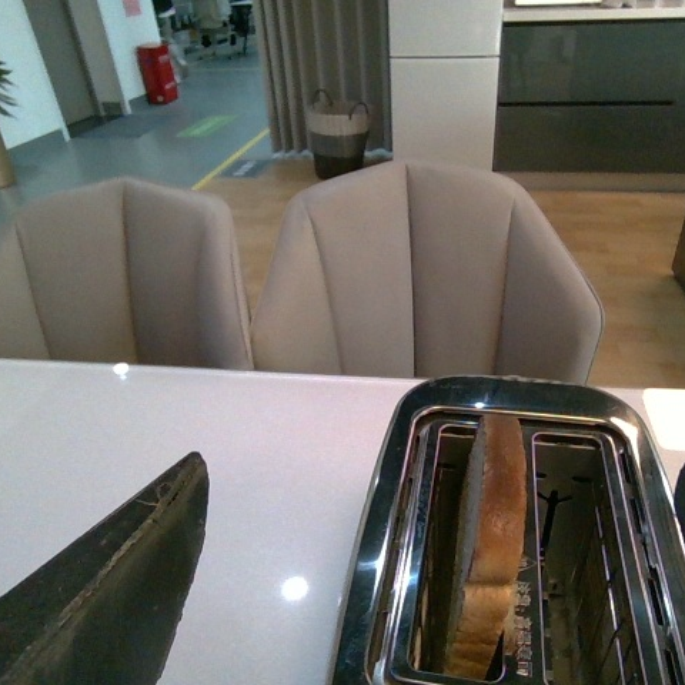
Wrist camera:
the move, not forward, that aims the claw at the bread at column 493, row 535? (in m) Round it.

Before approaching the bread at column 493, row 535, the arm must first move 0.03 metres right and 0.10 metres down.

How far in front of the end effector tip, along its axis, is the bread at column 493, row 535? (in m) Round it.

Counting only the direction the gripper points, the bread at column 493, row 535 is ahead of the jaw tips by 0.08 metres.

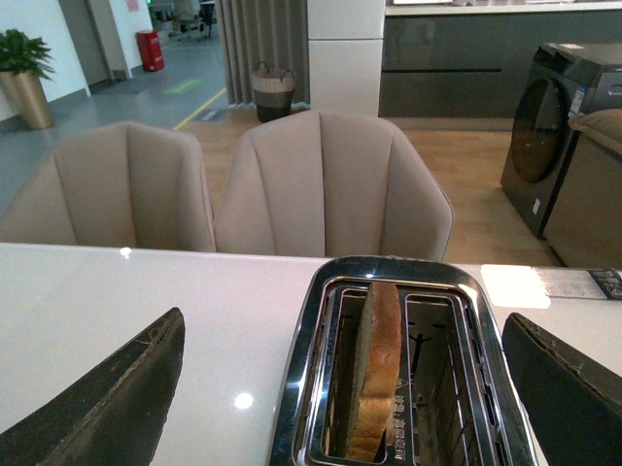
the move, not forward, that aims the claw at the bread at column 378, row 364? (in m) Round it.

Before approaching the bread at column 378, row 364, the arm must first move 0.03 metres right and 0.10 metres down.

How far in front of the end effector tip, along its axis, is the bread at column 378, row 364? (in m) Round it.

Counting only the direction the gripper points, the bread at column 378, row 364 is ahead of the jaw tips by 0.08 metres.

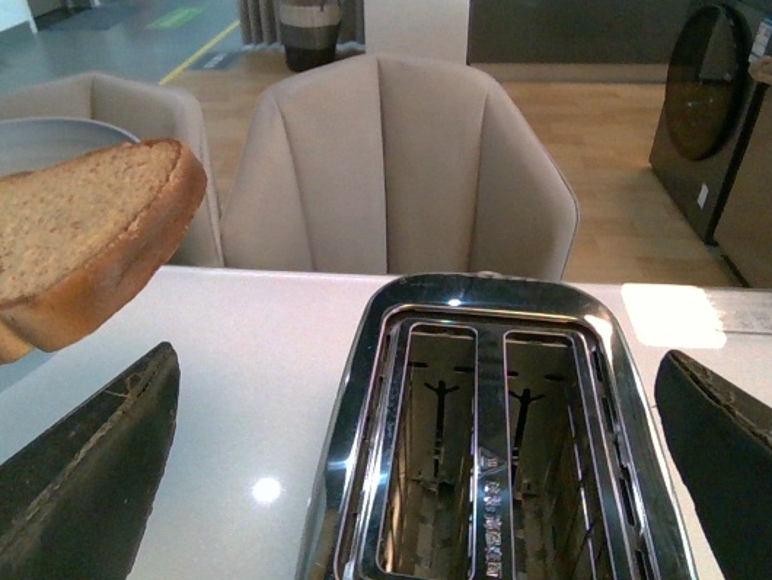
How far in front of the end effector tip, along its axis, is the chrome-topped toaster at column 484, row 303? (in m) Round it.

Counting only the direction the gripper points, the chrome-topped toaster at column 484, row 303 is ahead of the jaw tips by 0.20 metres.

